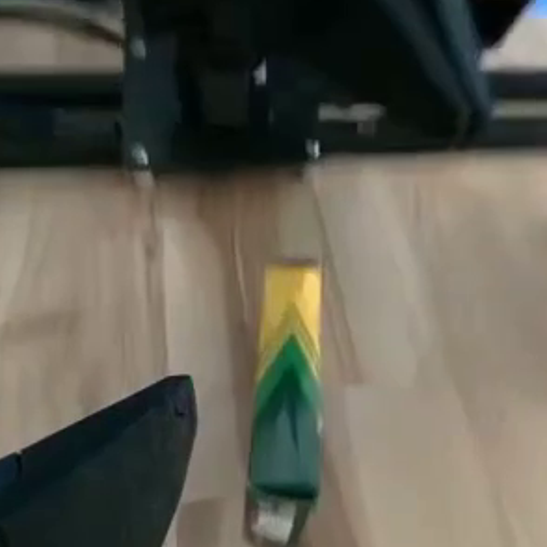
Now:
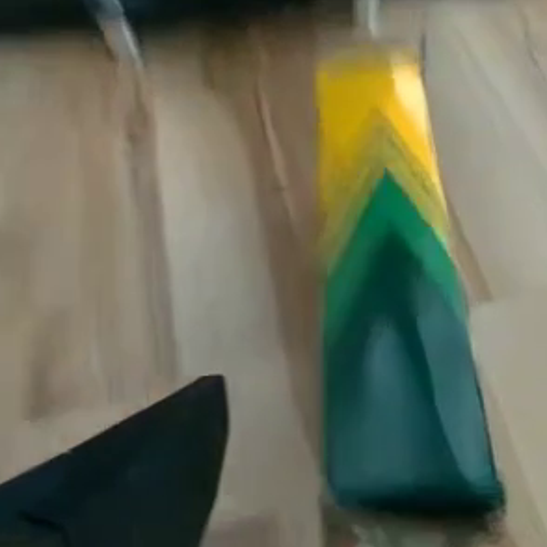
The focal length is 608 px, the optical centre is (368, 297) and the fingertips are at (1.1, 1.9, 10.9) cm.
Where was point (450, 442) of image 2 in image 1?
[303, 466]
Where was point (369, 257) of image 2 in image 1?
[279, 379]
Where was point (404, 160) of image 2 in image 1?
[303, 329]
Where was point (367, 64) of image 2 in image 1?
[293, 273]
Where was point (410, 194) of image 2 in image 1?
[303, 347]
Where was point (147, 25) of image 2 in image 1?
[163, 172]
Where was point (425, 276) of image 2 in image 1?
[301, 393]
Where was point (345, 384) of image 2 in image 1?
[261, 435]
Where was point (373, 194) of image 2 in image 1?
[284, 345]
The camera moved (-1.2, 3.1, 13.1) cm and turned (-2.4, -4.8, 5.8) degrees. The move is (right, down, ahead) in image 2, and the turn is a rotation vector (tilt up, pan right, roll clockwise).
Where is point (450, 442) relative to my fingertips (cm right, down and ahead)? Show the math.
In image 1: (303, 466)
Lens distortion: small
Corrected for the turn = (303, 466) rotated by (2.4, 4.8, -5.8) degrees = (370, 441)
Disparity in x = 370 − 450 = -80 px
Pixels from centre = 370 − 368 = 2 px
Depth = (focal length × move right − pixels from centre × move ahead) ÷ disparity = (608 × (-1.2) − 2 × 13.1) ÷ (-80) = (-729.6 − 26.2) ÷ (-80) = -755.8 ÷ (-80) = 9.4 cm
Right of the camera = (x − centre x) × depth ÷ focal length = (450 − 368) × 9.4 ÷ 608 = 1.3 cm
Down from the camera = (y − centre y) × depth ÷ focal length = (442 − 297) × 9.4 ÷ 608 = 2.2 cm
Offset = (right, down, depth) − fingertips = (1.3, 2.2, 9.4) − (1.1, 1.9, 10.9) = (0.2, 0.3, -1.5) cm
Is that point where the fingertips would close? yes
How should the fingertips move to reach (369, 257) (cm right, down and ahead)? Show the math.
In image 1: (279, 379)
Lens distortion: small
Corrected for the turn = (279, 379) rotated by (2.4, 4.8, -5.8) degrees = (338, 359)
Disparity in y = 359 − 257 = 102 px
Pixels from centre = 359 − 297 = 62 px
Depth = (focal length × move down − pixels from centre × move ahead) ÷ disparity = (608 × 3.1 − 62 × 13.1) ÷ 102 = (1884.8 − 812.2) ÷ 102 = 1072.6 ÷ 102 = 10.5 cm
Right of the camera = (x − centre x) × depth ÷ focal length = (369 − 368) × 10.5 ÷ 608 = 0.0 cm
Down from the camera = (y − centre y) × depth ÷ focal length = (257 − 297) × 10.5 ÷ 608 = -0.7 cm
Offset = (right, down, depth) − fingertips = (0.0, -0.7, 10.5) − (1.1, 1.9, 10.9) = (-1.1, -2.6, -0.4) cm
Is that point where the fingertips would close? no
